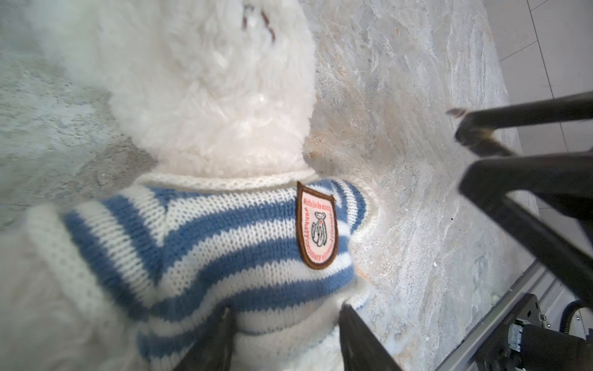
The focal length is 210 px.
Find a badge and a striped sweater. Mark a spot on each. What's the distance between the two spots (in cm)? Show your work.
Badge: pixel (316, 205), depth ≈ 10.2 cm
Striped sweater: pixel (182, 254), depth ≈ 7.4 cm
Offset across the image ≈ 5.4 cm
Depth offset = 10.2 − 7.4 = 2.8 cm
Straight-line distance = √(offset across the image² + depth offset²) = √(5.4² + 2.8²) = 6.1 cm
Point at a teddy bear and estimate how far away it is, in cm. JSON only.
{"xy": [231, 229], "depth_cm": 7.9}
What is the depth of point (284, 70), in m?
0.090
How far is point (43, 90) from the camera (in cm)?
12.6
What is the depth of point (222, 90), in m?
0.082
